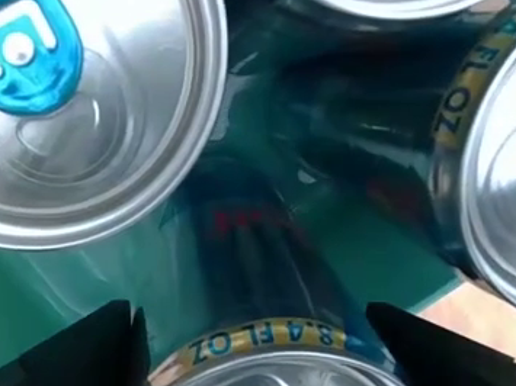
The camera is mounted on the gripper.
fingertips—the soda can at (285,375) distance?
3.8 centimetres
